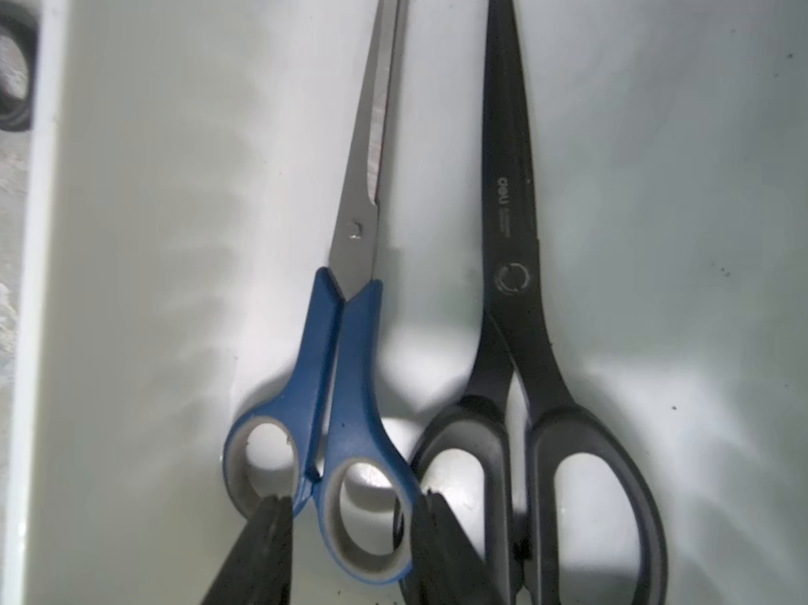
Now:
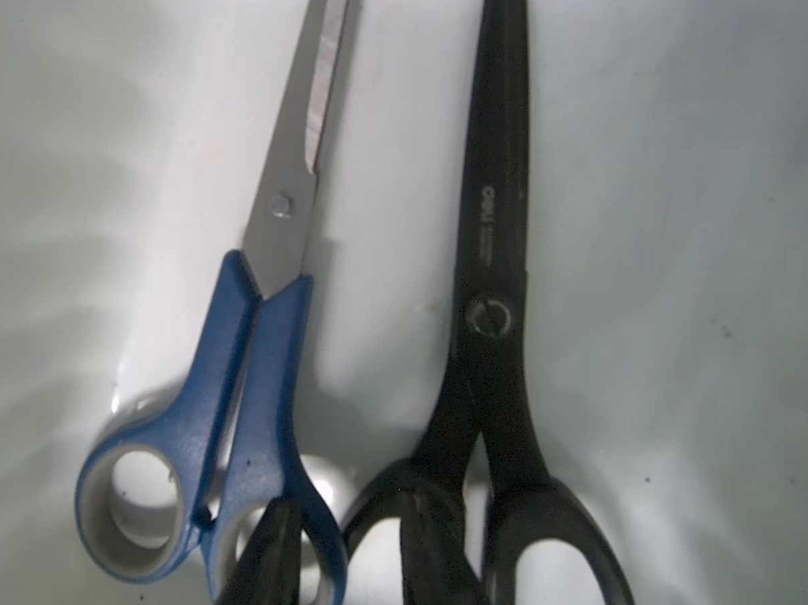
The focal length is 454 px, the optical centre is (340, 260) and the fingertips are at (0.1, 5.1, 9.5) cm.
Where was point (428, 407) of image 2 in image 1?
[471, 355]
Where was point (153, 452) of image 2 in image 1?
[275, 423]
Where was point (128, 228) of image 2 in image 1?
[241, 239]
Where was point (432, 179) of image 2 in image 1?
[461, 179]
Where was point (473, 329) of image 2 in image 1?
[500, 287]
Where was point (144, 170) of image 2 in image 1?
[249, 196]
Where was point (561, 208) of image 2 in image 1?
[562, 187]
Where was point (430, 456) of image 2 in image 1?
[475, 394]
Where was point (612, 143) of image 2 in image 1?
[599, 130]
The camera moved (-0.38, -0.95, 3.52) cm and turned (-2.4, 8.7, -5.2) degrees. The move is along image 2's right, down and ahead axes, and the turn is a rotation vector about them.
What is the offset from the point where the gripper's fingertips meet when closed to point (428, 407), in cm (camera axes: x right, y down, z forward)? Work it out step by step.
Match in image 1: (471, 355)
Lens distortion: small
Corrected for the turn = (471, 355) rotated by (2.4, -8.7, 5.2) degrees = (390, 341)
Disparity in y = 341 - 407 = -66 px
Pixels from centre = 341 - 260 = 81 px
Depth = (focal length * move down - pixels from centre * move ahead) / disparity = (454 * (-0.95) - 81 * 3.52) / (-66) = (-431.3 - 285.12) / (-66) = -716.42 / (-66) = 10.9 cm
Right of the camera: about 2.1 cm
Down from the camera: about 3.3 cm
From the fingertips = (right, down, depth) - fingertips = (2.1, 3.3, 10.9) - (0.1, 5.1, 9.5) = (2.0, -1.8, 1.4) cm
Is that point where the fingertips would close? no
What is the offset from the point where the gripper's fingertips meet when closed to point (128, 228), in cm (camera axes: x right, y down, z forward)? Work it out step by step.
Match in image 1: (241, 239)
Lens distortion: small
Corrected for the turn = (241, 239) rotated by (2.4, -8.7, 5.2) degrees = (169, 206)
Disparity in x = 169 - 128 = 41 px
Pixels from centre = 169 - 340 = -171 px
Depth = (focal length * move right - pixels from centre * move ahead) / disparity = (454 * (-0.38) - (-171) * 3.52) / 41 = (-172.52 - (-601.92)) / 41 = 429.4 / 41 = 10.5 cm
Right of the camera = (x - centre x) * depth / focal length = (128 - 340) * 10.5 / 454 = -4.9 cm
Down from the camera = (y - centre y) * depth / focal length = (228 - 260) * 10.5 / 454 = -0.7 cm
From the fingertips = (right, down, depth) - fingertips = (-4.9, -0.7, 10.5) - (0.1, 5.1, 9.5) = (-5.0, -5.8, 1.0) cm
Is that point where the fingertips would close? no
